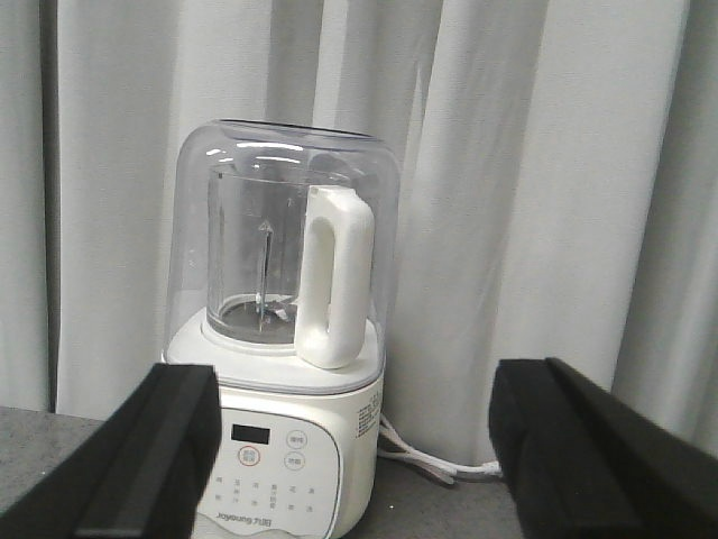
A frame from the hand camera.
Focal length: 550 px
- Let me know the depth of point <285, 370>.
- Approximately 46.1 cm.
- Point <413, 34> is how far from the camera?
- Approximately 58.2 cm.
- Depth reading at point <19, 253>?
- Approximately 63.1 cm.
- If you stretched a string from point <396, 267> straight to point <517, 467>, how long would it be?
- Approximately 52.1 cm.
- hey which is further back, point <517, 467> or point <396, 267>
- Point <396, 267>.
